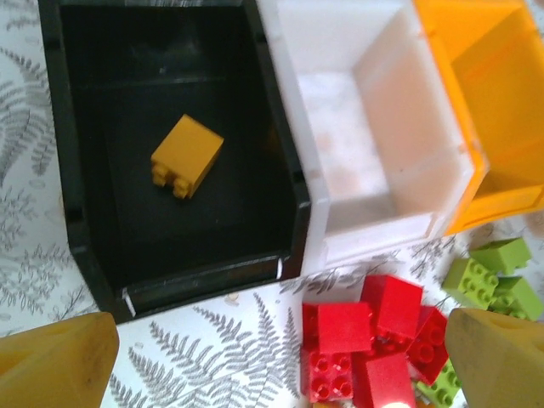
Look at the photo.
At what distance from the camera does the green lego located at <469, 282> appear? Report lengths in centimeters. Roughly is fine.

Roughly 26 centimeters

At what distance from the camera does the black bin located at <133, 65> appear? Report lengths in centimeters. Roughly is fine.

Roughly 23 centimeters

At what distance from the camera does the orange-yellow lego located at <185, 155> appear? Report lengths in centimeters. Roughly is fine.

Roughly 21 centimeters

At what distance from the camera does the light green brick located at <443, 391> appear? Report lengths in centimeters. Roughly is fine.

Roughly 25 centimeters

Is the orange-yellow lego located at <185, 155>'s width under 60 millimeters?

Yes

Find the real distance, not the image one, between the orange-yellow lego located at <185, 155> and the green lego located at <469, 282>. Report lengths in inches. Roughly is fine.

Roughly 9 inches

